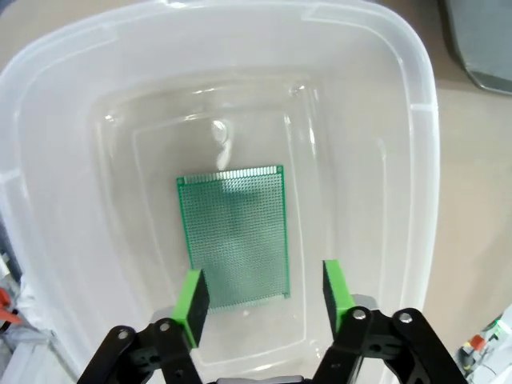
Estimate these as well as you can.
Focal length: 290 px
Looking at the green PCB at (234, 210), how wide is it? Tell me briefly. 8.1 centimetres or so.
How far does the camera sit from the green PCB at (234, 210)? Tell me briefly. About 22.2 centimetres from the camera.
